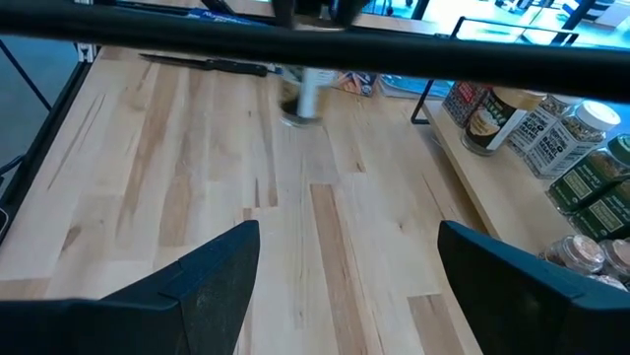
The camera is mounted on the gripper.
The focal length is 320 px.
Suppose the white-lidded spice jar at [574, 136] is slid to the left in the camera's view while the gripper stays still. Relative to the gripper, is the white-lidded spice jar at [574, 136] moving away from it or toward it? toward it
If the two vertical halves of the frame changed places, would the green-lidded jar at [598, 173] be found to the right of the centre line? no
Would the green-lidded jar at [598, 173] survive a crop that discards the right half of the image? no
